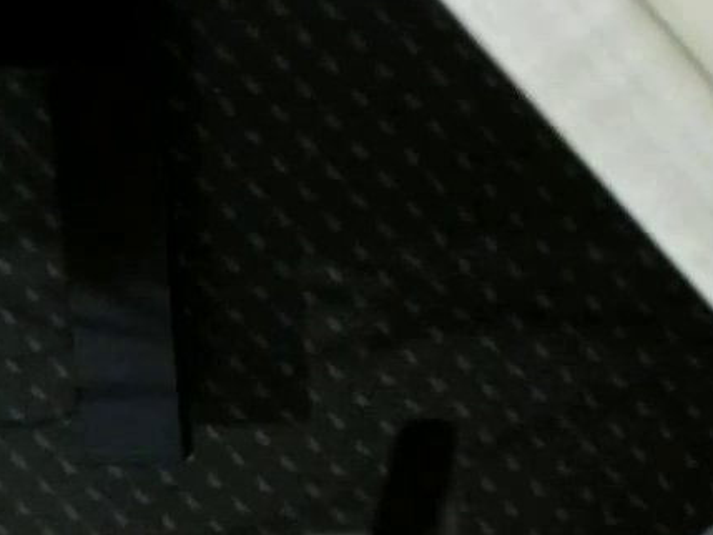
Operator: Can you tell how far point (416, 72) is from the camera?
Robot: 85.0 cm
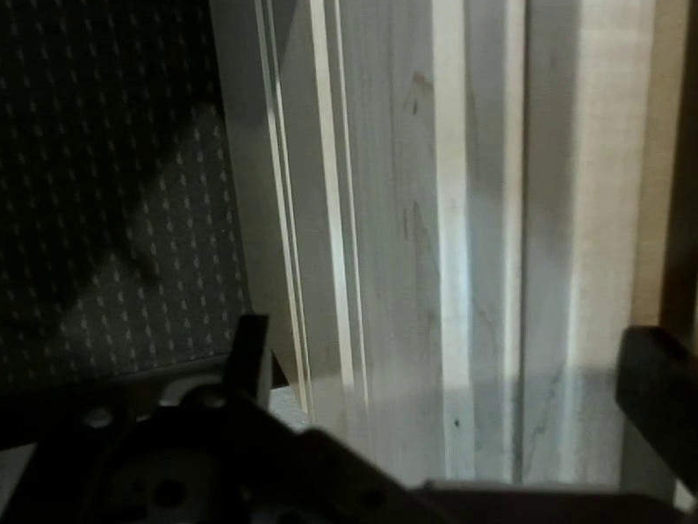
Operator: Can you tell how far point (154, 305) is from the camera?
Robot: 81.2 cm
